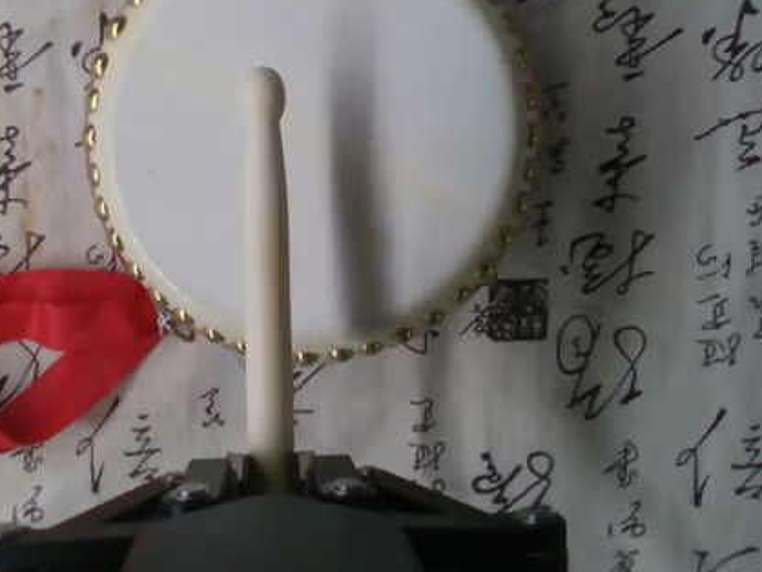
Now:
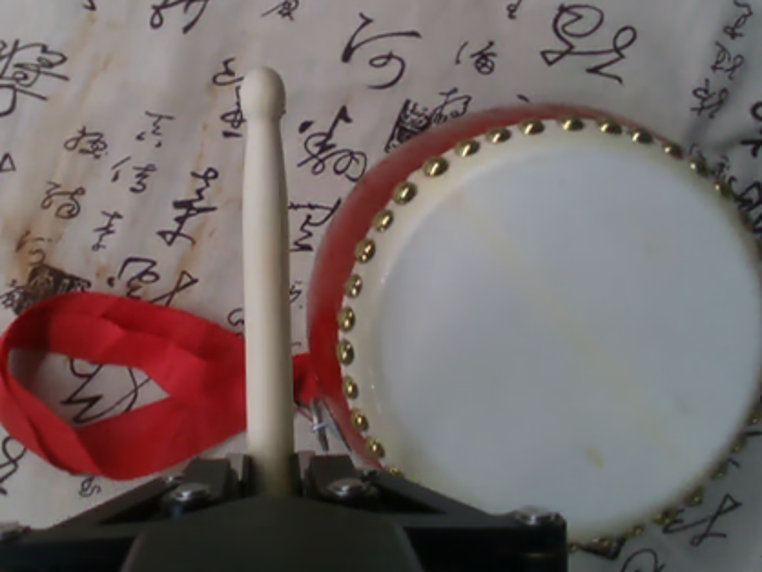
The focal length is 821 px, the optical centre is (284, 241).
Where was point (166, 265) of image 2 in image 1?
[10, 233]
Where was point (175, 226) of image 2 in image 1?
[2, 195]
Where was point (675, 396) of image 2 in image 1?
[434, 148]
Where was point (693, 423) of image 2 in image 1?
[464, 167]
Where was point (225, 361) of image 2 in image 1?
[95, 298]
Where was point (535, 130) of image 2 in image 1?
out of view
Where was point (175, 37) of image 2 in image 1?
out of view
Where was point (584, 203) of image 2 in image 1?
out of view
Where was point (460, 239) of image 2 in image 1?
[162, 85]
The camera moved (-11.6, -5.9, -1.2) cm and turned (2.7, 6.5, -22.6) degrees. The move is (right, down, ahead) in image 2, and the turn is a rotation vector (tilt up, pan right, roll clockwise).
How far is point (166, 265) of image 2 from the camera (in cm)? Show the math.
Same point in image 1: (10, 233)
Lens distortion: small
Without the rotation = (10, 233) rotated by (-2.7, -6.5, 22.6) degrees = (-77, 143)
Shift in x = -77 − 166 = -243 px
Pixels from centre = -77 − 284 = -361 px
Depth = (focal length × move right − pixels from centre × move ahead) / shift = (821 × (-11.6) − (-361) × (-1.2)) / (-243) = (-9523.6 − 433.2) / (-243) = -9956.8 / (-243) = 41.0 cm
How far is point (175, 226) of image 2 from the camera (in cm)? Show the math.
Same point in image 1: (2, 195)
Lens distortion: small
Without the rotation = (2, 195) rotated by (-2.7, -6.5, 22.6) degrees = (-69, 104)
Shift in x = -69 − 175 = -244 px
Pixels from centre = -69 − 284 = -353 px
Depth = (focal length × move right − pixels from centre × move ahead) / shift = (821 × (-11.6) − (-353) × (-1.2)) / (-244) = (-9523.6 − 423.6) / (-244) = -9947.2 / (-244) = 40.8 cm
